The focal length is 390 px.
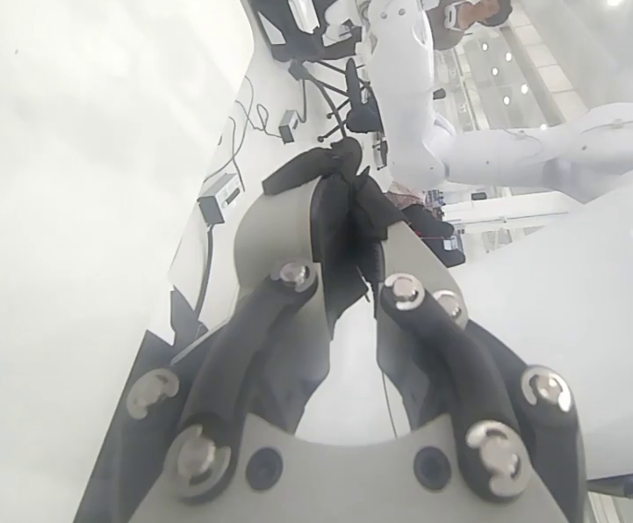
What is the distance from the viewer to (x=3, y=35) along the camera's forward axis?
288 millimetres

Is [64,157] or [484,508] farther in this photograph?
[64,157]

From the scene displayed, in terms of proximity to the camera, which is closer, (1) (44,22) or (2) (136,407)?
(2) (136,407)

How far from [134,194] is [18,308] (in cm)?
14.3

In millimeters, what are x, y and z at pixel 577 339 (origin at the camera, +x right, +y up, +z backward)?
(220, -62, -322)

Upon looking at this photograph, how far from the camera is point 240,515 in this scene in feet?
0.212

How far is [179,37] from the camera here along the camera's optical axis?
0.481m

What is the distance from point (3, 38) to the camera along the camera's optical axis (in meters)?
0.288

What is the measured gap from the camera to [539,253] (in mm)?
380

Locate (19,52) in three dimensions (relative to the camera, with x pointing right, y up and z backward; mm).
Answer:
(-224, 163, -300)

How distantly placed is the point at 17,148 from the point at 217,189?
4.684ft

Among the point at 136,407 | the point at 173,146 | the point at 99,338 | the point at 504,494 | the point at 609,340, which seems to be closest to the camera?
the point at 504,494

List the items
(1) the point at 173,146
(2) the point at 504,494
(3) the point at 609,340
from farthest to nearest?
(1) the point at 173,146
(3) the point at 609,340
(2) the point at 504,494

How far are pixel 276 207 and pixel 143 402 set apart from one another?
5.3cm

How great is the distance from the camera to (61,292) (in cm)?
33.8

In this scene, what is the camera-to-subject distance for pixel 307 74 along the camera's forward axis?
288.4 cm

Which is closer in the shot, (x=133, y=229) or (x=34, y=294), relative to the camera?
(x=34, y=294)

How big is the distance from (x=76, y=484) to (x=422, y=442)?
370 millimetres

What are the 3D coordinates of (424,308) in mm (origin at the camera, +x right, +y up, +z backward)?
(24, -9, -86)

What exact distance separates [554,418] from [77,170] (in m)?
0.384

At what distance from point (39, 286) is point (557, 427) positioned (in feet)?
1.145

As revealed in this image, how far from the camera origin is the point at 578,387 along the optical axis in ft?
1.034

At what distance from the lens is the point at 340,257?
0.354ft
